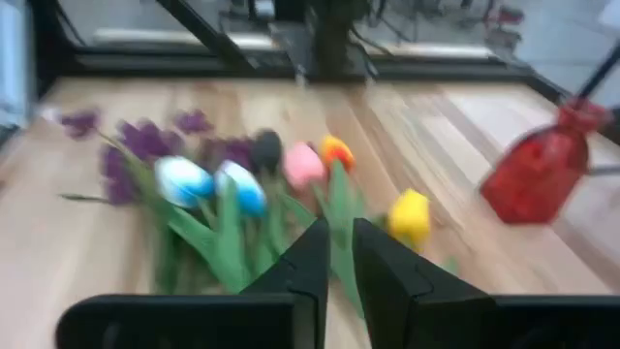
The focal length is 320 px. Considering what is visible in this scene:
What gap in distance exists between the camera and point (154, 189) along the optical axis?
23.4cm

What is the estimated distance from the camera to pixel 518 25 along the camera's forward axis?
3.883m

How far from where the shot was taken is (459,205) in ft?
0.997

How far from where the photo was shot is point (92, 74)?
403 millimetres

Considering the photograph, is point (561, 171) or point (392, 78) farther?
point (392, 78)

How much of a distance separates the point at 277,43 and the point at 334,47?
12.8cm

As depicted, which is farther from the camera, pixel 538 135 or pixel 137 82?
pixel 137 82

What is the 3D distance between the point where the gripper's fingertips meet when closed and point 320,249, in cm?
3.1

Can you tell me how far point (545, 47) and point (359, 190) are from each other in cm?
434.7

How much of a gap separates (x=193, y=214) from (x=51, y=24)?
0.324 m

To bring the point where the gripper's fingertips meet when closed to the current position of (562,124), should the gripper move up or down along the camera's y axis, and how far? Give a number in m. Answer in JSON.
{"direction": "up", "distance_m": 0.060}

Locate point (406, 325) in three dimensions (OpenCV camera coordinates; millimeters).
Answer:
(19, 29, 61)

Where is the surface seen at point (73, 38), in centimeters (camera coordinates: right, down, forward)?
(-31.0, -17.9, 40.4)

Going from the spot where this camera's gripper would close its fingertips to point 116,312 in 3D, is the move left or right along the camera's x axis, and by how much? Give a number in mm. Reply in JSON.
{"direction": "left", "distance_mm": 33}

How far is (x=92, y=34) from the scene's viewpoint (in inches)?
18.16

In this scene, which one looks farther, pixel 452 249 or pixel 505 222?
pixel 505 222

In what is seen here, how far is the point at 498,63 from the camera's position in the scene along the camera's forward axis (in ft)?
1.883

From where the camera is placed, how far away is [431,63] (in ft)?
1.756

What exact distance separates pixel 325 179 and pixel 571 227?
9.58 inches

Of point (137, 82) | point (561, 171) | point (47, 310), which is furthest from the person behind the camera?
point (137, 82)

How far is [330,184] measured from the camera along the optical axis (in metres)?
0.269

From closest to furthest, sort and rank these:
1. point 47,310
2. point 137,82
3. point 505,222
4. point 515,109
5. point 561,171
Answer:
point 47,310, point 561,171, point 505,222, point 137,82, point 515,109

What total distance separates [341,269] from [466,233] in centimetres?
13.7

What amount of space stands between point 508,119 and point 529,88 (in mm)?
156

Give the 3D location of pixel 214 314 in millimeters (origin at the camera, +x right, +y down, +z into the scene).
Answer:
(-11, 16, 35)

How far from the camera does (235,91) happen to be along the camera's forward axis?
42.2 cm

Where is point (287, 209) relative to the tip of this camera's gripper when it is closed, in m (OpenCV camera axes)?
(-0.030, 0.010, 0.151)
